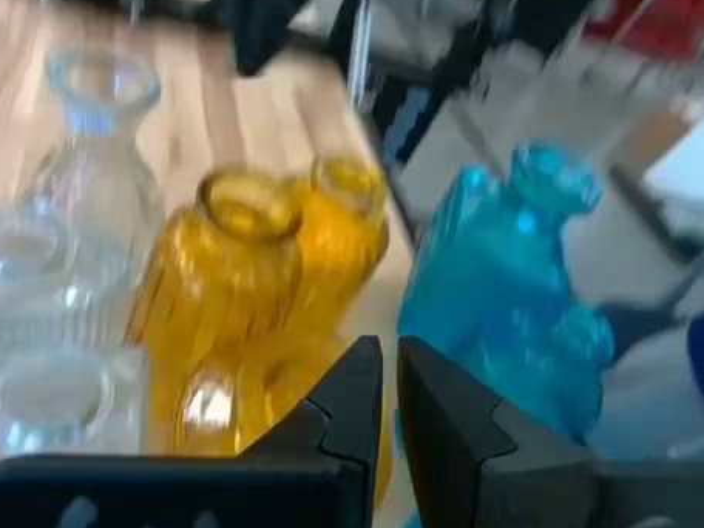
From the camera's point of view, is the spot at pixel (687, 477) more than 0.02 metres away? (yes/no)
yes

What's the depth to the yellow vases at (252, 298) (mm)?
I'd estimate 175 millimetres.

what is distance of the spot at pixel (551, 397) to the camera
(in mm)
It's roughly 196 millimetres from the lens.

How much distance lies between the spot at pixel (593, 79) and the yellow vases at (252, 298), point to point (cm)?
approx 510.9 centimetres

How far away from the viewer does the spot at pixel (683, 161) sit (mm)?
It's 3246 millimetres away.

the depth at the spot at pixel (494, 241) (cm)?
The spot at pixel (494, 241) sits about 23.9 centimetres away.

